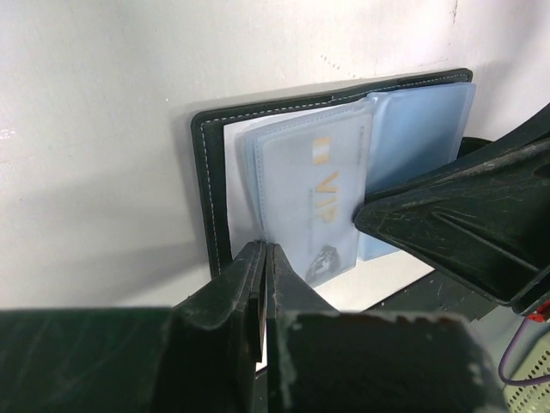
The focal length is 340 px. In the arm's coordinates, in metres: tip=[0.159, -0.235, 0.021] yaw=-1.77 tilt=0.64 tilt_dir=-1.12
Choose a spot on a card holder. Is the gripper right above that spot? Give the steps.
Card holder: pixel (207, 124)
Spot straight below the gripper: (256, 232)
Error right in the image ~ -0.019 m
Error up in the image ~ 0.055 m
Image right, in the arm's axes = (cos(yaw), sin(yaw)) = (cos(-1.77), sin(-1.77)) = (-0.198, -0.980)
Image up, in the arm's axes = (-sin(yaw), cos(yaw)) = (0.980, -0.198)
Move = error right * image right + error up * image up = -0.019 * (-0.198, -0.980) + 0.055 * (0.980, -0.198) = (0.058, 0.008) m
Goal = tip + move = (0.159, -0.235) + (0.058, 0.008) = (0.217, -0.227) m
Distance to move = sqrt(0.058**2 + 0.008**2) = 0.059 m
Lined up (within 0.02 m)? 0.059 >= 0.02, so no
